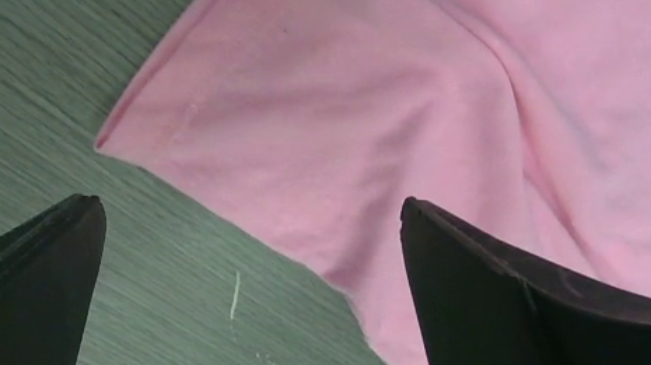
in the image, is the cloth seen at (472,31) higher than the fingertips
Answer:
Yes.
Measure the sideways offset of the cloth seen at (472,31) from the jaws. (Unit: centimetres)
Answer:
8.3 cm to the right.
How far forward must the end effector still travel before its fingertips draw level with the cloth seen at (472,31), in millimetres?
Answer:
84 mm.
